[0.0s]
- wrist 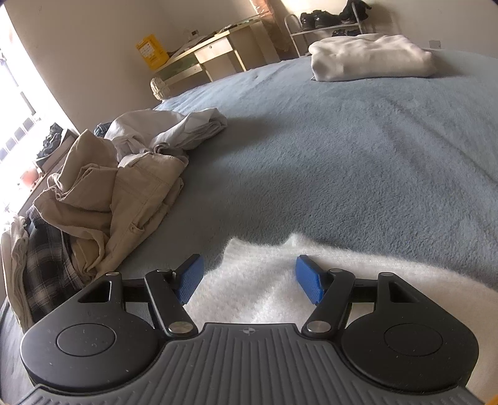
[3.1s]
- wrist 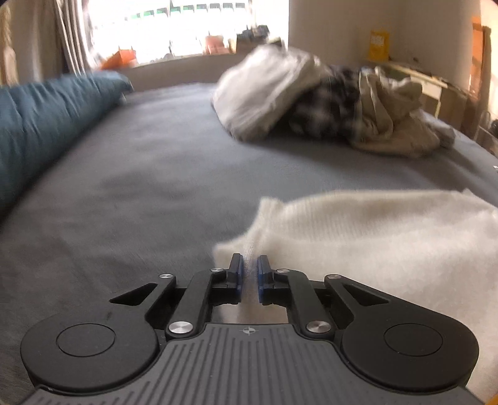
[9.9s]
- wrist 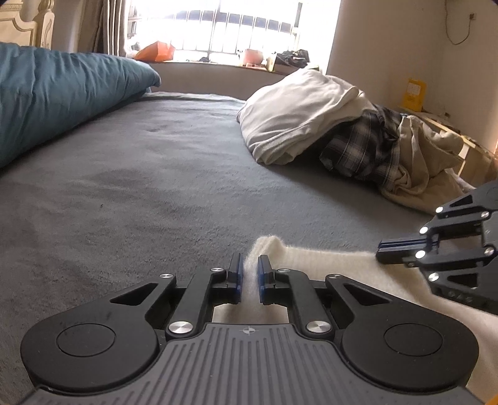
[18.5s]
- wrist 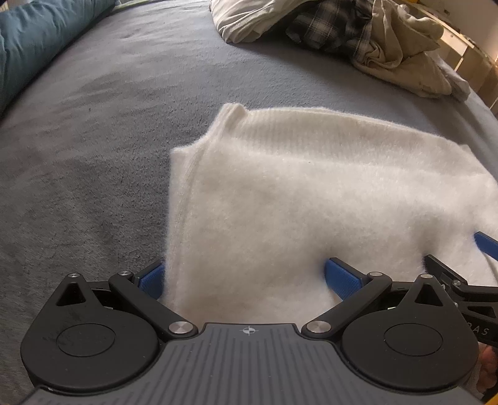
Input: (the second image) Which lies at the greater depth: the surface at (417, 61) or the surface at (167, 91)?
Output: The surface at (417, 61)
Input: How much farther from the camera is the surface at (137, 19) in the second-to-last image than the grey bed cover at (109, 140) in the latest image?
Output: 129.4 cm
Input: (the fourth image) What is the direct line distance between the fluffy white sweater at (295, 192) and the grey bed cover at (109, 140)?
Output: About 19.8 cm
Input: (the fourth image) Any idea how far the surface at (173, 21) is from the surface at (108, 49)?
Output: About 17.4 cm
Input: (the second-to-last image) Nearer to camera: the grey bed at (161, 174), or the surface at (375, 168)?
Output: The grey bed at (161, 174)
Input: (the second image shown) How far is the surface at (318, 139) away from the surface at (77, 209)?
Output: About 43.9 cm
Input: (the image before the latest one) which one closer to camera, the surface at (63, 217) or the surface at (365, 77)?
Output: The surface at (63, 217)
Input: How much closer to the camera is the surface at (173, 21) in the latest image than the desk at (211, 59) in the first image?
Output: 91.2 cm
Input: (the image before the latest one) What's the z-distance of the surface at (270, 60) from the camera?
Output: About 158.3 cm
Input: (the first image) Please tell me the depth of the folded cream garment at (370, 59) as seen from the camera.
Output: About 30.6 cm
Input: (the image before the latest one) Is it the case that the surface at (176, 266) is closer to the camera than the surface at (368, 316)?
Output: No
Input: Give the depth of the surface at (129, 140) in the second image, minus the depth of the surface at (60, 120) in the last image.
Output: 23.7 cm
